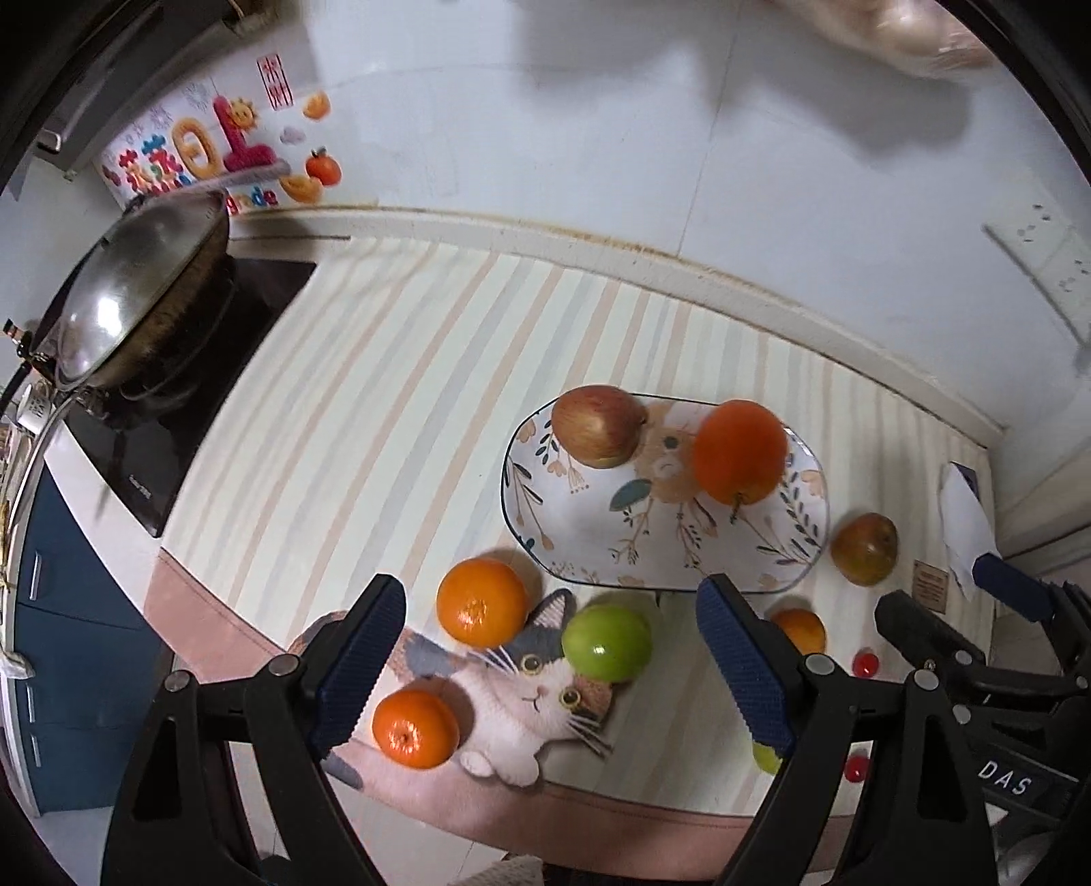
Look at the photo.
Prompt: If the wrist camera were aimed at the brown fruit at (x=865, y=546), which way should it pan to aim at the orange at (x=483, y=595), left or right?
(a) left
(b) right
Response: a

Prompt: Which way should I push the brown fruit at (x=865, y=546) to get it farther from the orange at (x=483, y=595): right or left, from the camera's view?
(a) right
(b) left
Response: a

